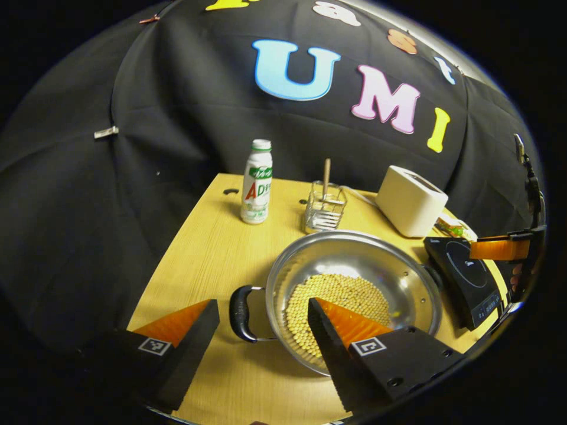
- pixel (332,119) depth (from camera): 25.4 inches
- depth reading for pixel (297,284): 10.8 inches
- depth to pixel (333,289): 11.1 inches
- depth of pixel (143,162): 20.8 inches
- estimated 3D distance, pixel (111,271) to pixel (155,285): 20.7 inches
